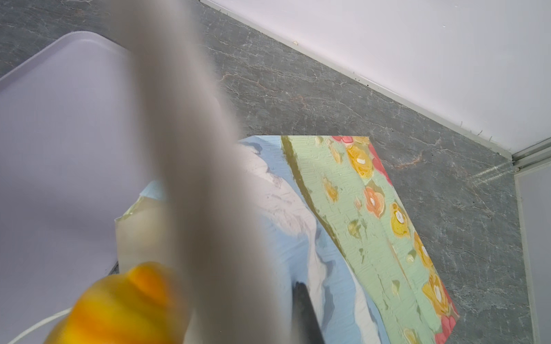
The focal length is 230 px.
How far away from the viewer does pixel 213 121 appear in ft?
1.240

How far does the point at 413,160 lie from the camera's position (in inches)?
16.74

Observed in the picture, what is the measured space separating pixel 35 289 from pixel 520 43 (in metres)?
0.736

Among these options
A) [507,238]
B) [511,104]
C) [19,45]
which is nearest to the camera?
[19,45]

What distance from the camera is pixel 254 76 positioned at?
0.433m

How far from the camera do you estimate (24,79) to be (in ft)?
1.147

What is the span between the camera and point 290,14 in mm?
461

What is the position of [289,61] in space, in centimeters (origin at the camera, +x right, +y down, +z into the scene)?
(2.9, -21.1, 46.3)

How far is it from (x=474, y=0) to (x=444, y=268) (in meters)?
0.399

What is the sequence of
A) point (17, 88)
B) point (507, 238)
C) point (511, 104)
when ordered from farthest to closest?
point (511, 104) > point (507, 238) > point (17, 88)

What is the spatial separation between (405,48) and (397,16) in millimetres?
60

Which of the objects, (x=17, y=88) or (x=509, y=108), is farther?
(x=509, y=108)

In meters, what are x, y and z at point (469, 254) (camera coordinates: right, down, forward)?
(0.325, 0.130, 0.372)

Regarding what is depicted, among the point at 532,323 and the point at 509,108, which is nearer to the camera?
the point at 532,323

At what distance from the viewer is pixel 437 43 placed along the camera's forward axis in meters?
0.399

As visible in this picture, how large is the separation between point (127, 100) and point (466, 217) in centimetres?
59.6

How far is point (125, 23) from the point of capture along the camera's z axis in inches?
16.77

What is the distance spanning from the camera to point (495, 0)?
327 millimetres

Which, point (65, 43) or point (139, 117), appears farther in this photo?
point (65, 43)

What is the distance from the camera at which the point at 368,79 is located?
1.604 ft

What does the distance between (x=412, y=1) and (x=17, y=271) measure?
63.3 cm

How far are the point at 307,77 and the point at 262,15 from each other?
16.4 centimetres

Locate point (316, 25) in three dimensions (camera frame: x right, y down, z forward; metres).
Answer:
(0.084, -0.279, 0.458)
